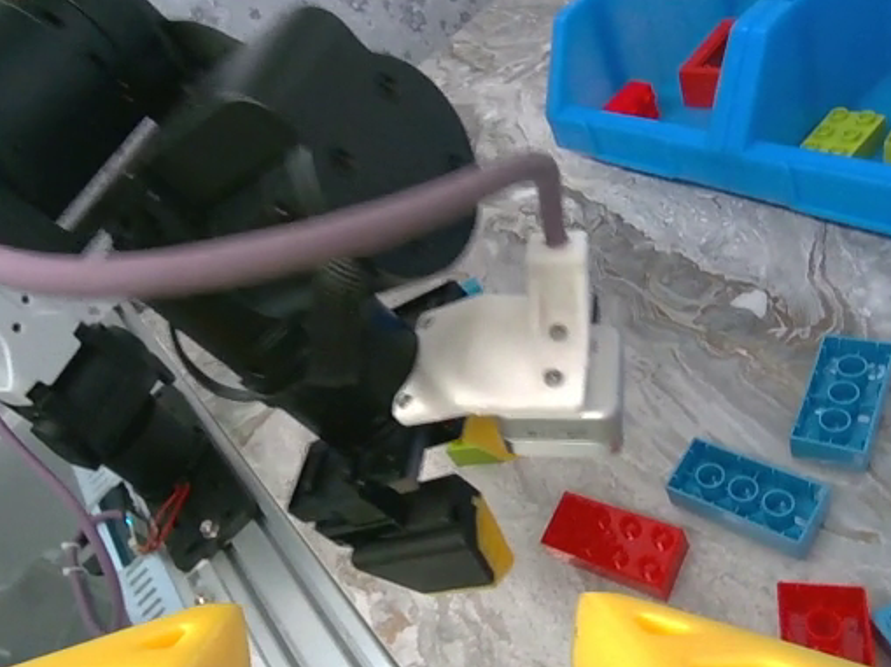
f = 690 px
With the gripper at the image centre, which of its sides is more likely to bump the light blue plastic brick located at (771, 505), right or left? Answer in JSON.
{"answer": "right"}
Rotate this picture by 180°. Which side is the small lime green brick located at (848, 132) on relative to the red lego located at (638, 552), right or left? Answer in JSON.
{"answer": "left"}
If the image centre were the origin and the x-axis pointed right, would the small lime green brick located at (848, 132)'s x value be positive or negative? Answer in JSON.
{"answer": "positive"}
Does hugging the left side of the frame give more or less clearance from the light blue plastic brick located at (771, 505) than hugging the right side? Answer in JSON.
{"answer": "more"}
